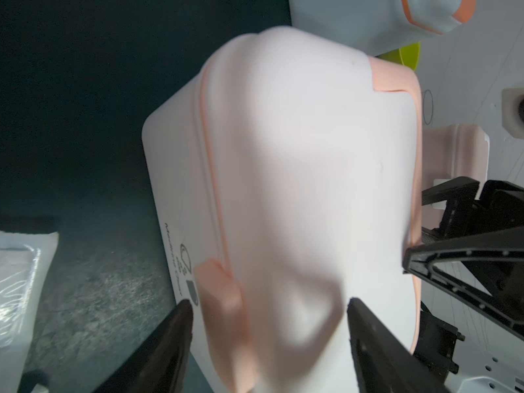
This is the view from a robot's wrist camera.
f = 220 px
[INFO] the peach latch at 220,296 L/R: left
